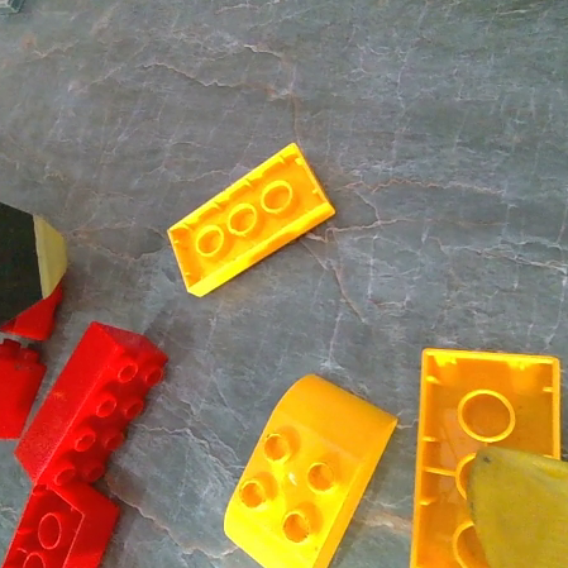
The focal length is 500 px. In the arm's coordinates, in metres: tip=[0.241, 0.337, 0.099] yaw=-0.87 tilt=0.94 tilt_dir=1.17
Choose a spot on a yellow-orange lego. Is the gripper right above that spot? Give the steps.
Yellow-orange lego: at (313, 461)
Where the gripper would land: (333, 469)
Error right in the image ≈ -0.007 m
Error up in the image ≈ 0.003 m
Image right, in the arm's axes = (cos(yaw), sin(yaw)) = (cos(-0.87), sin(-0.87)) = (0.645, -0.764)
Image up, in the arm's axes = (-sin(yaw), cos(yaw)) = (0.764, 0.645)
Move = error right * image right + error up * image up = -0.007 * (0.645, -0.764) + 0.003 * (0.764, 0.645) = (-0.002, 0.007) m
New position = tip + move = (0.241, 0.337) + (-0.002, 0.007) = (0.239, 0.344) m
Distance to move = sqrt((-0.002)^2 + 0.007^2) = 0.007 m
Lined up (within 0.02 m)? 0.007 < 0.02, so yes
